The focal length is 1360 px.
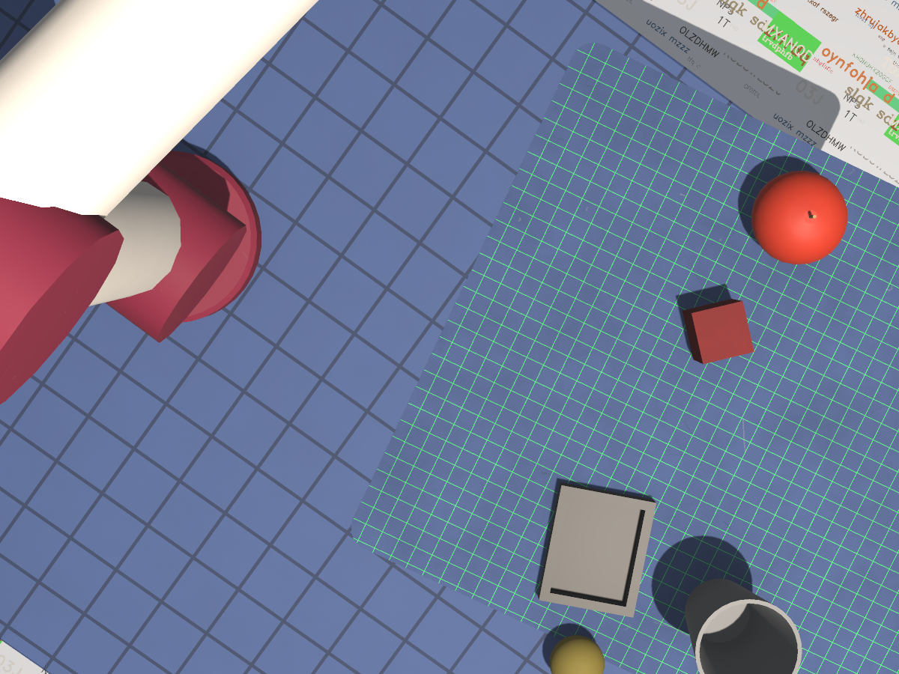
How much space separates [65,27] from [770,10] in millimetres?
1492

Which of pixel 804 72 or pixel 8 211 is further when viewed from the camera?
pixel 804 72

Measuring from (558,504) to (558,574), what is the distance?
59 mm

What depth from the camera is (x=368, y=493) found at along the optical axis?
1.074 m

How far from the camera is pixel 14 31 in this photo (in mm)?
1048

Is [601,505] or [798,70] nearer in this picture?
[601,505]

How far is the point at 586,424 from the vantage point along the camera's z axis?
1071 millimetres

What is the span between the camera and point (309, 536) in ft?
3.530

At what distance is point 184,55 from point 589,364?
0.572m

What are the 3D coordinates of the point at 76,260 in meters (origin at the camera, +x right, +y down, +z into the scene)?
(-0.150, -0.031, 0.547)

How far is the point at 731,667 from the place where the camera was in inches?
40.64

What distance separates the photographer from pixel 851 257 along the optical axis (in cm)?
106.3

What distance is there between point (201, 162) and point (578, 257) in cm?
29.8

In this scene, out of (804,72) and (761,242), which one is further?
(804,72)

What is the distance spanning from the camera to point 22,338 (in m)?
0.554

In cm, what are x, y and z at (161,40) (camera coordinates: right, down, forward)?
(-11.7, -12.0, 55.2)

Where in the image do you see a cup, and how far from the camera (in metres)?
[740, 631], 1.079 metres

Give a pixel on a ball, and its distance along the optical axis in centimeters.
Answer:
[577, 657], 104.3 centimeters

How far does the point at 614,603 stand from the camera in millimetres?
1069
